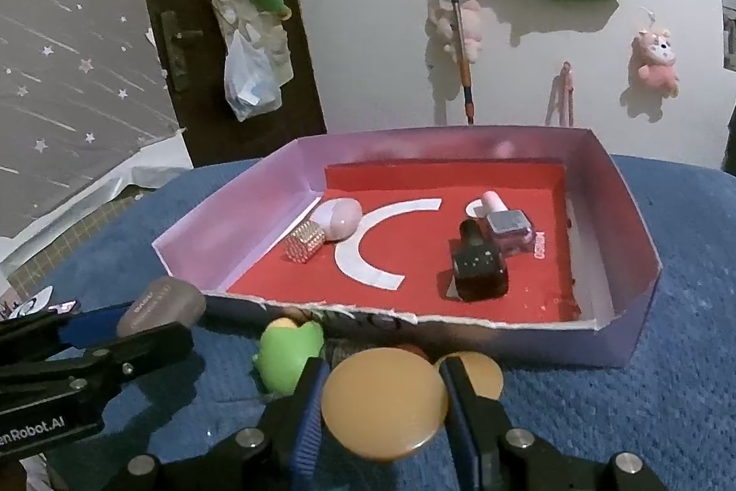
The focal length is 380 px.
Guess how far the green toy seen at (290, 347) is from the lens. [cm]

19.3 centimetres

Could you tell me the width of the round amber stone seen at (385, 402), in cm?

3.7 centimetres

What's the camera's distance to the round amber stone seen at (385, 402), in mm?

104 millimetres

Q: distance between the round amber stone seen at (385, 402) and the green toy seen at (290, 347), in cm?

10.1 centimetres

